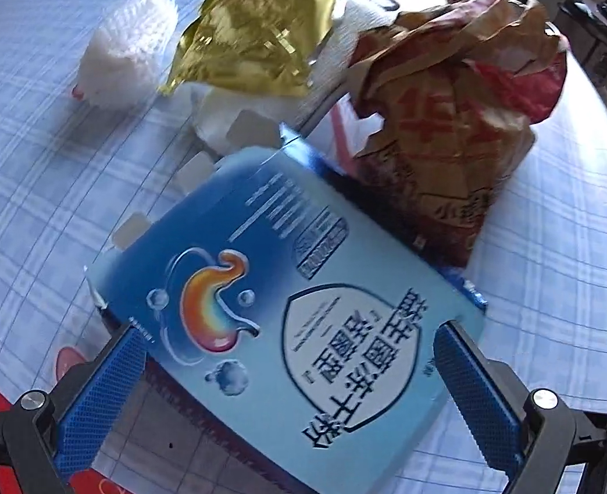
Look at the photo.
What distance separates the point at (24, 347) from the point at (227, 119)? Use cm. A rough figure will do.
Roughly 19 cm.

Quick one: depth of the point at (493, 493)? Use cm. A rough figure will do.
Depth: 15 cm.

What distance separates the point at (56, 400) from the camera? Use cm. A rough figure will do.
7 cm or so.

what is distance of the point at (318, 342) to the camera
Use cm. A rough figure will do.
Roughly 14 cm.

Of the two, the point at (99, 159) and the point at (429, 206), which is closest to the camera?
That's the point at (429, 206).

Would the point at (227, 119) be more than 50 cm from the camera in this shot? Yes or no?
no

